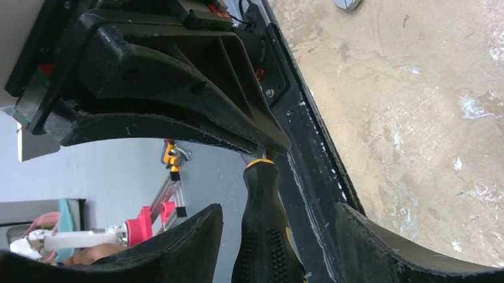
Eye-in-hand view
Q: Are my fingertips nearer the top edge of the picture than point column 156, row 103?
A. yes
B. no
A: B
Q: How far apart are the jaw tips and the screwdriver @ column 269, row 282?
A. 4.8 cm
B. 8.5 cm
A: A
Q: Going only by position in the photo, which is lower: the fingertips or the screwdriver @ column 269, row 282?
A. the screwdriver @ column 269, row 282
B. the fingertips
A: A
